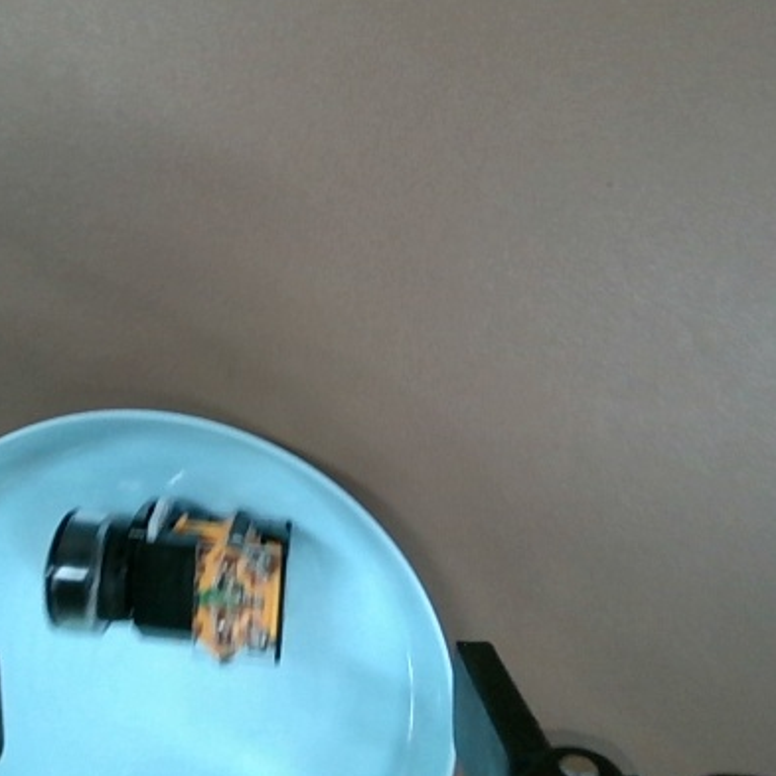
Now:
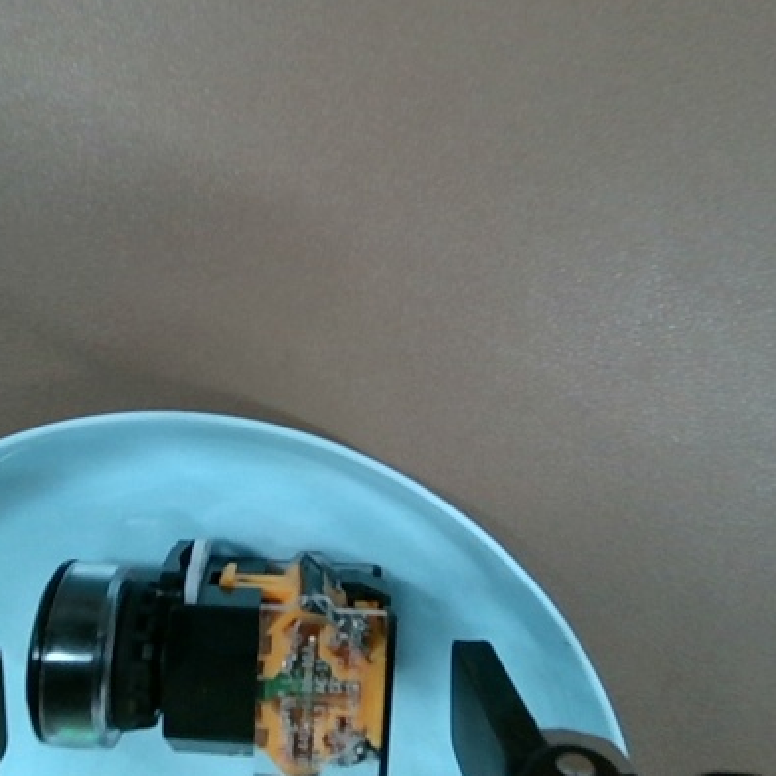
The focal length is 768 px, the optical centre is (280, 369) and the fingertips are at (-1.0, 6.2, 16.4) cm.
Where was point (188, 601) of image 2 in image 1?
[149, 541]
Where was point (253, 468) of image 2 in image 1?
[203, 448]
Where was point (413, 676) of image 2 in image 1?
[309, 595]
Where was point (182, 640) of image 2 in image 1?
[144, 568]
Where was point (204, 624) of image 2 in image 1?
[159, 557]
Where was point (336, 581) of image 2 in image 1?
[254, 528]
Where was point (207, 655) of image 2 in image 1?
[161, 576]
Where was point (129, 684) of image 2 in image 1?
[110, 592]
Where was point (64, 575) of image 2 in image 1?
[69, 520]
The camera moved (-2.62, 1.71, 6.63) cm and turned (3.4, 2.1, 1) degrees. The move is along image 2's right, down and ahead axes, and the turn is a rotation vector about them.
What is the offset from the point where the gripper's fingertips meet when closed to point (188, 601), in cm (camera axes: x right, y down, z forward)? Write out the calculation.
Match in image 1: (149, 541)
Lens distortion: small
Corrected for the turn = (149, 541) rotated by (-3.4, -2.1, -1) degrees = (121, 594)
Disparity in x = 121 − 188 = -67 px
Pixels from centre = 121 − 280 = -159 px
Depth = (focal length × move right − pixels from centre × move ahead) / disparity = (768 × (-2.62) − (-159) × 6.63) / (-67) = (-2012.16 − (-1054.17)) / (-67) = -957.99 / (-67) = 14.3 cm
Right of the camera = (x − centre x) × depth / focal length = (188 − 280) × 14.3 / 768 = -1.7 cm
Down from the camera = (y − centre y) × depth / focal length = (601 − 369) × 14.3 / 768 = 4.3 cm
Offset = (right, down, depth) − fingertips = (-1.7, 4.3, 14.3) − (-1.0, 6.2, 16.4) = (-0.7, -1.9, -2.1) cm
If I closed now, would that point be between the fingertips? no
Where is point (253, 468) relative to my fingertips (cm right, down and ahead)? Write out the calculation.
Match in image 1: (203, 448)
Lens distortion: small
Corrected for the turn = (203, 448) rotated by (-3.4, -2.1, -1) degrees = (176, 496)
Disparity in x = 176 − 253 = -77 px
Pixels from centre = 176 − 280 = -104 px
Depth = (focal length × move right − pixels from centre × move ahead) / disparity = (768 × (-2.62) − (-104) × 6.63) / (-77) = (-2012.16 − (-689.52)) / (-77) = -1322.64 / (-77) = 17.2 cm
Right of the camera = (x − centre x) × depth / focal length = (253 − 280) × 17.2 / 768 = -0.6 cm
Down from the camera = (y − centre y) × depth / focal length = (468 − 369) × 17.2 / 768 = 2.2 cm
Offset = (right, down, depth) − fingertips = (-0.6, 2.2, 17.2) − (-1.0, 6.2, 16.4) = (0.4, -4.0, 0.8) cm
If I closed now, would that point be between the fingertips? no
